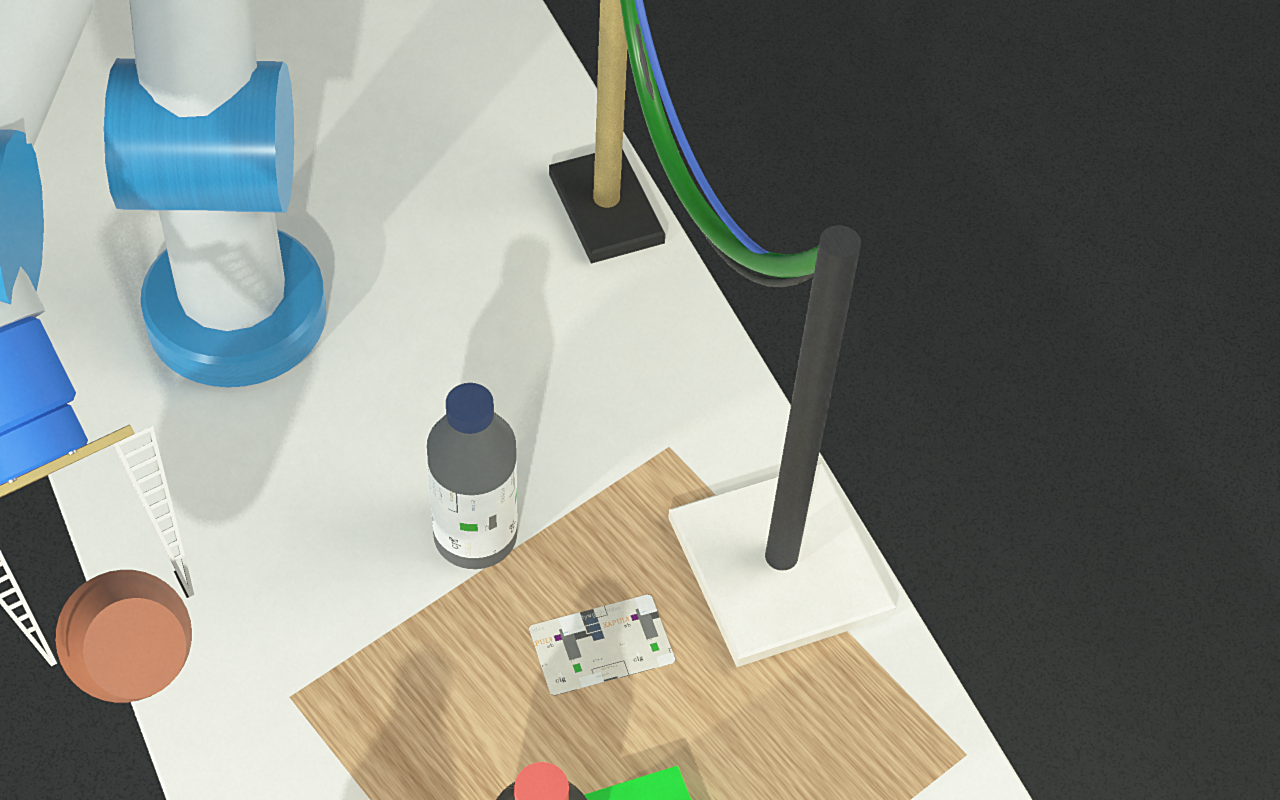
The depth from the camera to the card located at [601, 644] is 139 cm.
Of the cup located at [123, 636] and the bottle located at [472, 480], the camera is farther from the bottle.
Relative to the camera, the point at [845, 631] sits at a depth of 140 cm.
